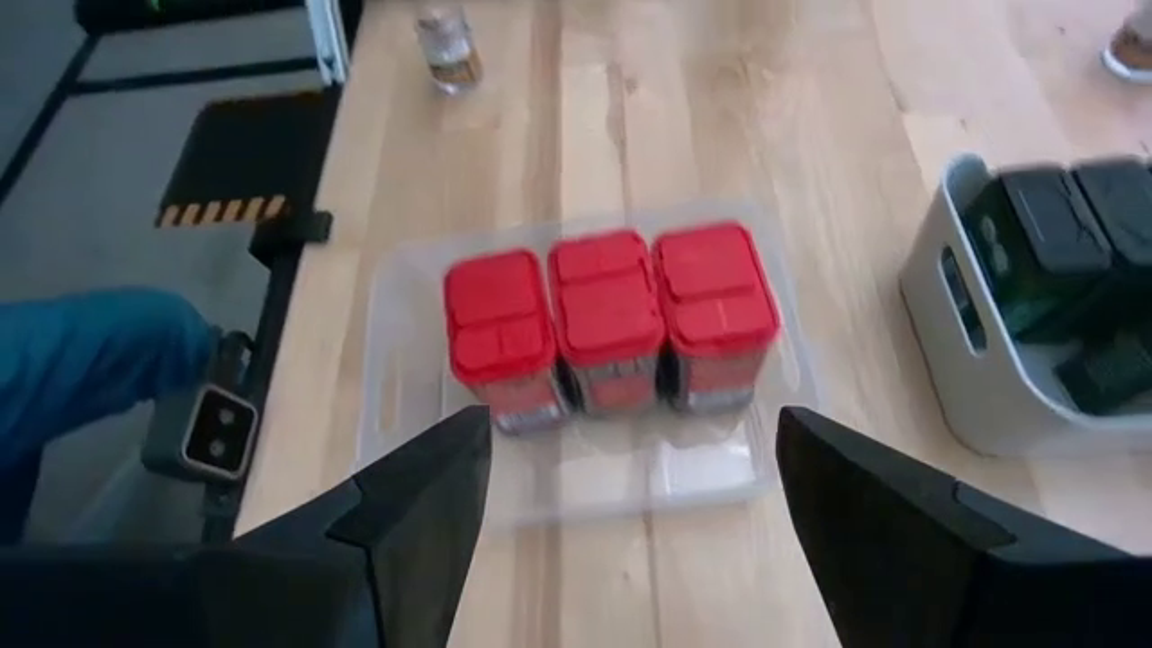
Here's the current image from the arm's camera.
### After releasing the red lid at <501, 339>, which way in the camera image should the wrist move to get to the red-lidded spice block at <722, 315>, right or left?
A. right B. left
A.

### To drag the red lid away from the red-lidded spice block at <722, 315>, should I pull it rightward in the picture?
A. no B. yes
A.

